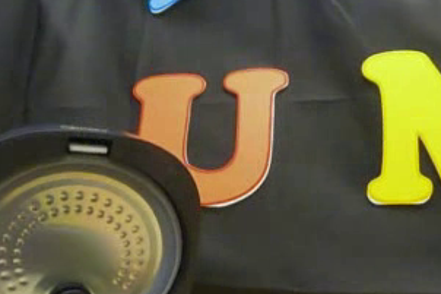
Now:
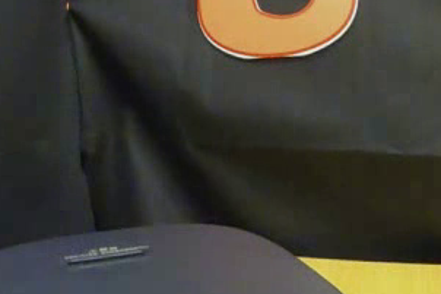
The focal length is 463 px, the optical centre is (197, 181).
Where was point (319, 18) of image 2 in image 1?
[236, 175]
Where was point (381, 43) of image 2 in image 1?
[285, 200]
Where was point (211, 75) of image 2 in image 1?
hidden
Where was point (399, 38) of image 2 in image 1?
[301, 196]
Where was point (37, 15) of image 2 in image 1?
out of view
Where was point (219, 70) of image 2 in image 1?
hidden
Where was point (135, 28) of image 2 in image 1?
hidden
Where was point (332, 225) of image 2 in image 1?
out of view
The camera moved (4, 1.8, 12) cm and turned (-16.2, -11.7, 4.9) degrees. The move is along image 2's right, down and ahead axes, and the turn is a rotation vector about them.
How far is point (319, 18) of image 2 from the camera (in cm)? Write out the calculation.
Match in image 1: (236, 175)
Lens distortion: too large to triangulate
Estimated depth ≈ 60.8 cm
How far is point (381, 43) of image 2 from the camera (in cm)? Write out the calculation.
Match in image 1: (285, 200)
Lens distortion: too large to triangulate
Estimated depth ≈ 56.6 cm
